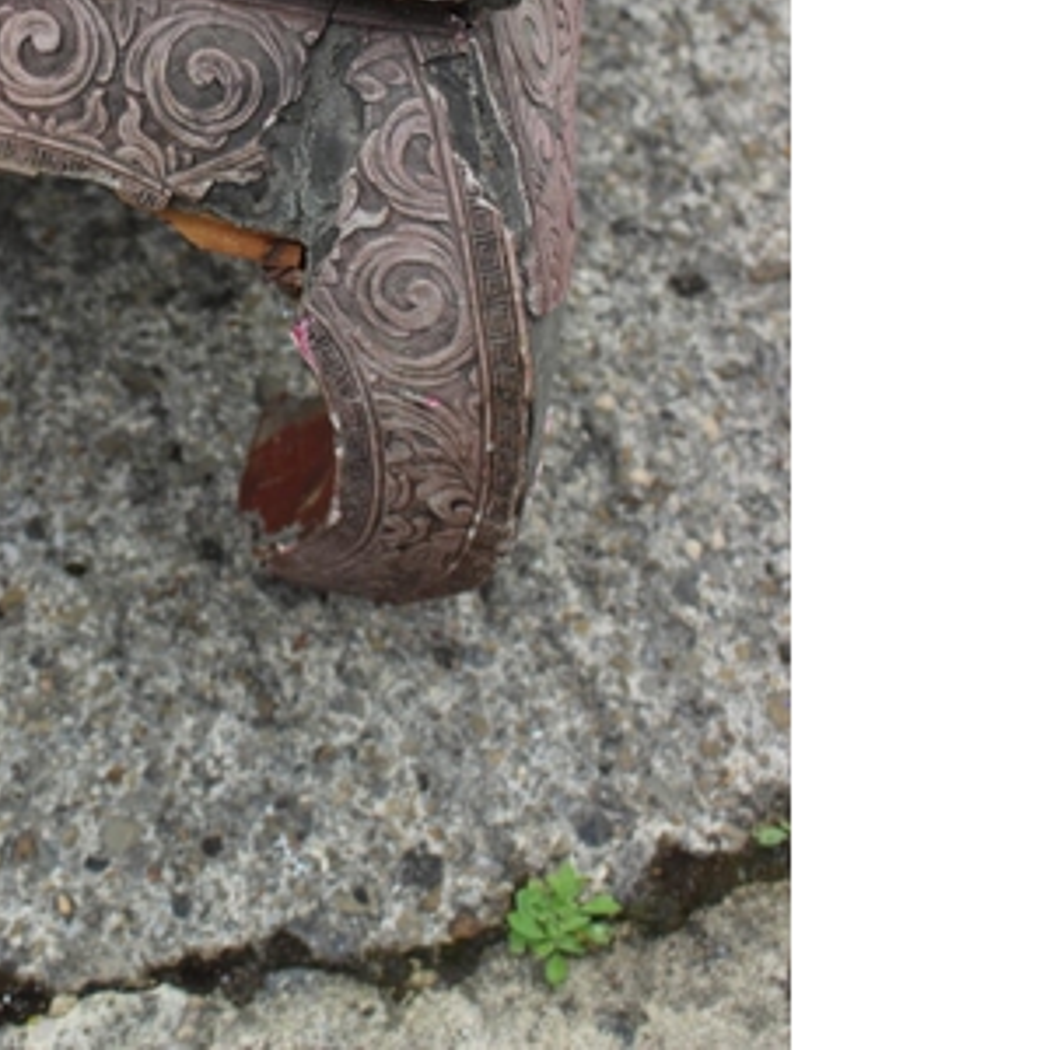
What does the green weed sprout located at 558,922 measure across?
3.8 centimetres.

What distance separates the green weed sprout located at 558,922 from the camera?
120.6 centimetres.

